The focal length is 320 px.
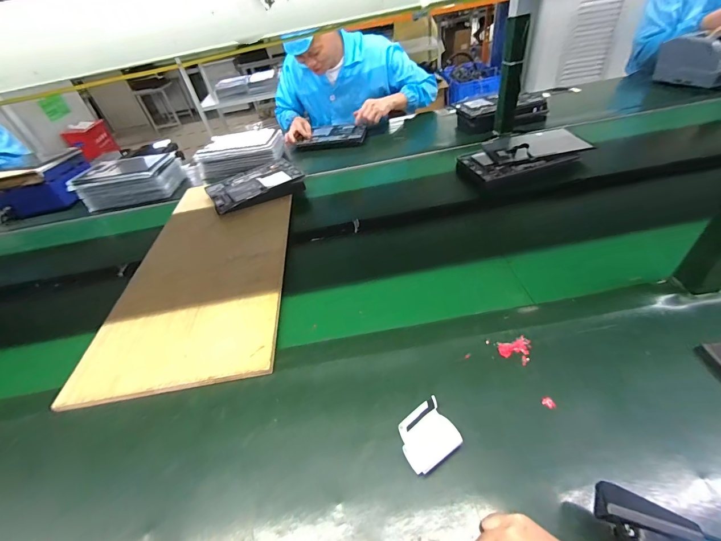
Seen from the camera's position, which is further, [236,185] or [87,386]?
[236,185]

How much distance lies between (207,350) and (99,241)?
3.021ft

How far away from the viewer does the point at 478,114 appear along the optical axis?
1.036 m

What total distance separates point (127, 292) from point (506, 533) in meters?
0.767

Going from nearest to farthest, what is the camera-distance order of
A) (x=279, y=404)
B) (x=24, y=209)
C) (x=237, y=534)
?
(x=237, y=534)
(x=279, y=404)
(x=24, y=209)

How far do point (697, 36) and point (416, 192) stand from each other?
1.067 meters

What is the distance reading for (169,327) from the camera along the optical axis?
0.589 metres

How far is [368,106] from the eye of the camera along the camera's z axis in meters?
1.148

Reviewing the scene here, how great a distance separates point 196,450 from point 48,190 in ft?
3.606

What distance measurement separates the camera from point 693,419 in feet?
1.266

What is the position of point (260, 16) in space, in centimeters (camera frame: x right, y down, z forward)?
(-7.7, -19.6, 24.9)

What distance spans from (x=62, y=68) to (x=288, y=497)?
0.486 m

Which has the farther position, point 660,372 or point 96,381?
point 96,381

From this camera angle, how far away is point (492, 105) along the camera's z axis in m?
1.053

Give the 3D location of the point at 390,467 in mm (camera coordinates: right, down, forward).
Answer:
(38, 246, 404)

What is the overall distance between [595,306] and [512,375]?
0.186 metres

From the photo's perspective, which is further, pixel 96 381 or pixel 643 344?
pixel 96 381

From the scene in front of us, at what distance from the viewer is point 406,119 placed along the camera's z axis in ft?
4.466

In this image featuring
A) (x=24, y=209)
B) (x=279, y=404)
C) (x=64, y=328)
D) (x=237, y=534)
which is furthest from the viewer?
(x=24, y=209)

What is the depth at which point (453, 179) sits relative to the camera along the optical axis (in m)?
0.981

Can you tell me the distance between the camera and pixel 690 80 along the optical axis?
1097 millimetres

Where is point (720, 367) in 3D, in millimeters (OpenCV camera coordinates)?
(458, 124, 413)

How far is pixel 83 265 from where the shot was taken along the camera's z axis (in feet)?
3.670
